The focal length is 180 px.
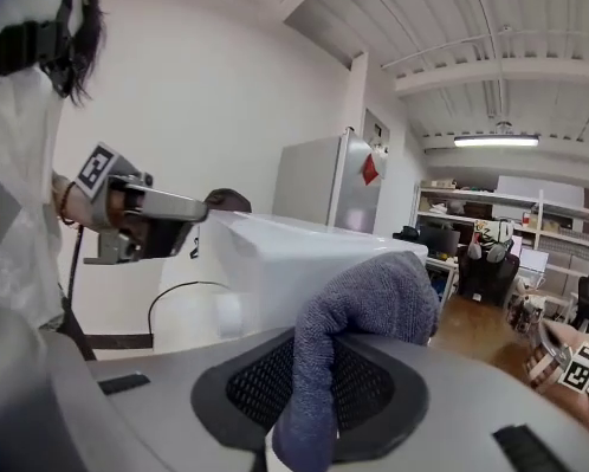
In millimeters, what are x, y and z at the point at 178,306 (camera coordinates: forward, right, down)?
(417, -309, 184)

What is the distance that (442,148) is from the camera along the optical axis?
2511 millimetres

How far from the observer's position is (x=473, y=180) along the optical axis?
251.4 cm

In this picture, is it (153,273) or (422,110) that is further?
(422,110)

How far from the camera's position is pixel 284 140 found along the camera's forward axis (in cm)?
128.8

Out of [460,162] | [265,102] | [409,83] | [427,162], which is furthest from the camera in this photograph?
[427,162]

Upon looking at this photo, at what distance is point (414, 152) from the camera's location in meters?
2.485

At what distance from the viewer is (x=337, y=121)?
150.6 centimetres

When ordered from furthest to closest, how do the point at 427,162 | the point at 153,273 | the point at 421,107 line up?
the point at 427,162 → the point at 421,107 → the point at 153,273

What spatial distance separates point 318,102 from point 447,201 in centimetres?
296.2

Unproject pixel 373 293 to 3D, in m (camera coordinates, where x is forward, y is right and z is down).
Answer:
(0.088, 0.042, 0.032)

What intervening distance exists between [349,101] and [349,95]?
79 mm

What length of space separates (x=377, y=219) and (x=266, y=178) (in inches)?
49.55

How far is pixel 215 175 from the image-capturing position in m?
1.099

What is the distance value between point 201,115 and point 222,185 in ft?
1.566

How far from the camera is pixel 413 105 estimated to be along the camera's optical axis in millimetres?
1890

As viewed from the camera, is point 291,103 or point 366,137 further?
point 366,137

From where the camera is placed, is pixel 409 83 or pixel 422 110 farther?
pixel 422 110

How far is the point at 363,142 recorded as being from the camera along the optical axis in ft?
2.928

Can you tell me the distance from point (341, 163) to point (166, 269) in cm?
91.8

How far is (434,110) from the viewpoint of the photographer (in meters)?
1.789

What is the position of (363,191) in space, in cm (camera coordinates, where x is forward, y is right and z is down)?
(98.7, 40.7, -26.9)

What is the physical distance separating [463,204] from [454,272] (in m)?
2.491
